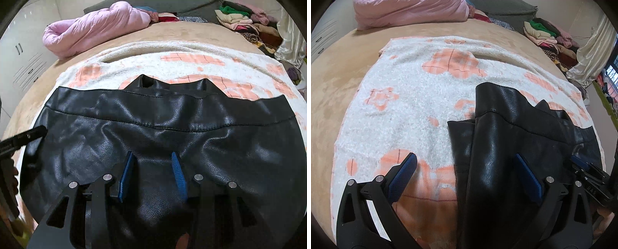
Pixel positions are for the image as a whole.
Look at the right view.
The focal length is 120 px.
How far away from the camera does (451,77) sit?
0.219 metres

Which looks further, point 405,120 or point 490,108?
point 405,120

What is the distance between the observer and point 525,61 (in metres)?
0.373

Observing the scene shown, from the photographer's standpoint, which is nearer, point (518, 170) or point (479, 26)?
point (518, 170)

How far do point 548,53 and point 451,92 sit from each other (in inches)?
62.45

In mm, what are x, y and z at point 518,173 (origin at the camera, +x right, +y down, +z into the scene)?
(49, 47, 91)

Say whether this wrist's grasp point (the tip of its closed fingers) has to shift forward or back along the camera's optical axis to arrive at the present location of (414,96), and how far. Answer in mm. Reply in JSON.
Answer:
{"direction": "forward", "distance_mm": 45}

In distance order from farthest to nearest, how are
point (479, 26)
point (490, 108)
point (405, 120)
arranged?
point (479, 26) > point (405, 120) > point (490, 108)

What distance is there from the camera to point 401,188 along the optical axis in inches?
2.84

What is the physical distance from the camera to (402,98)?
0.167 meters

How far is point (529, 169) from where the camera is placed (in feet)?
0.256

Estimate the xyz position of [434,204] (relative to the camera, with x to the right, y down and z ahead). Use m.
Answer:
(-0.033, 0.090, 0.104)

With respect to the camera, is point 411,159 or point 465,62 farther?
point 465,62

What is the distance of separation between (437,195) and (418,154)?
0.053 meters

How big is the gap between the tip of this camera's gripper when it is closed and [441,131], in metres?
0.044

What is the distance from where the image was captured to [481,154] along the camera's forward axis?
0.324ft

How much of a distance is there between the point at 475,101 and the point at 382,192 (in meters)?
0.186

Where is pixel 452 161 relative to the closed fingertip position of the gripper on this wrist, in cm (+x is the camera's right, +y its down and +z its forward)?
(-1.4, 1.3, 0.6)

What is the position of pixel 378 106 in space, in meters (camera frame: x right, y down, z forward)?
(-0.135, -0.024, 0.149)

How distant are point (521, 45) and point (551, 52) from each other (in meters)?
0.856

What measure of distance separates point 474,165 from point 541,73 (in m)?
0.491

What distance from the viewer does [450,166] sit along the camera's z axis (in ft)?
0.435

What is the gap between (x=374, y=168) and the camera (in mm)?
104

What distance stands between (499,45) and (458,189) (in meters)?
0.579

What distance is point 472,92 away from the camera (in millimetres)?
214

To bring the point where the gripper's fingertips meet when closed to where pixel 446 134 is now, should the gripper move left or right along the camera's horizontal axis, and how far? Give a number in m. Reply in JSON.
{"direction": "left", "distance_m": 0.023}

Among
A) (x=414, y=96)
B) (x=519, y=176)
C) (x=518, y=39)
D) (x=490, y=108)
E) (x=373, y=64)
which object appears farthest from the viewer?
(x=518, y=39)
